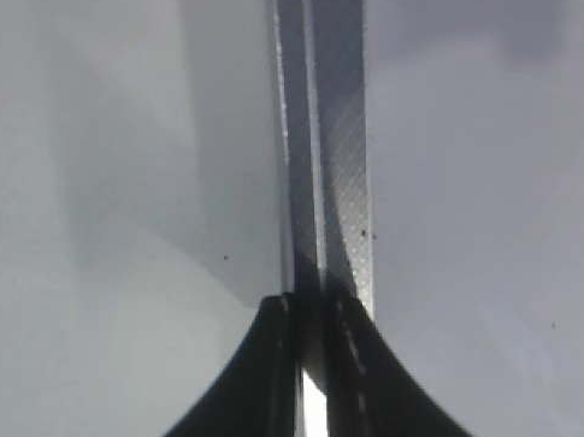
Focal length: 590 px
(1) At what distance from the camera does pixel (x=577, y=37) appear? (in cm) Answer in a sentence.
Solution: That's 11.8 centimetres.
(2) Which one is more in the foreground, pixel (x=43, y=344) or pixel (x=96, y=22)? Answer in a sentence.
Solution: Pixel (x=96, y=22) is in front.
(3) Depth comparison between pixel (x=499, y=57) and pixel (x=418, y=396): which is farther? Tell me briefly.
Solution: pixel (x=499, y=57)
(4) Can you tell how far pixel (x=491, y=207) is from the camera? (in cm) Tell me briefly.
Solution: Estimated at 12.9 centimetres.
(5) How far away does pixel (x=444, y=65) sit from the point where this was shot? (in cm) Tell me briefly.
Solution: 11.7 centimetres.
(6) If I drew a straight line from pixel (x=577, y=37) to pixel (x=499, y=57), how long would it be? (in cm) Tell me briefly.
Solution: Close to 1.6 centimetres.
